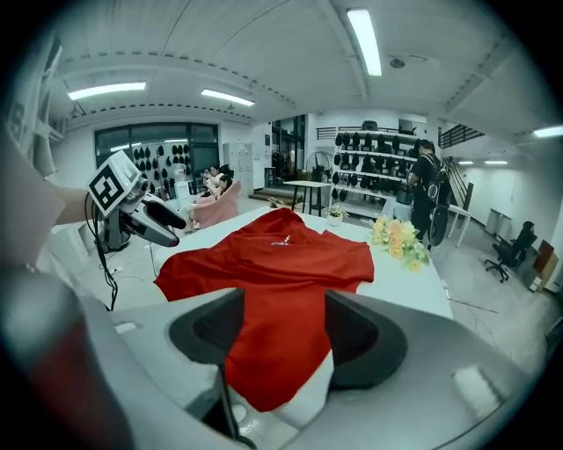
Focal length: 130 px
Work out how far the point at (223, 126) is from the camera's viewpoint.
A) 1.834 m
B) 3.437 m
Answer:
B) 3.437 m
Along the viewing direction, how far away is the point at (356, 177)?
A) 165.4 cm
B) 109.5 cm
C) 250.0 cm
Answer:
C) 250.0 cm
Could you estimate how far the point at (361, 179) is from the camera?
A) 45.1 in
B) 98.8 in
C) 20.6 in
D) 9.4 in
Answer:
B) 98.8 in
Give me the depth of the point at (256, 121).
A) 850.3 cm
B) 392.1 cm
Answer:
B) 392.1 cm
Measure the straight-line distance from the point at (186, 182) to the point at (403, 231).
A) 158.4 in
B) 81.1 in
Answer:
A) 158.4 in
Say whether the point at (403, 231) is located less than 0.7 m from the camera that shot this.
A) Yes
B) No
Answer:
A) Yes
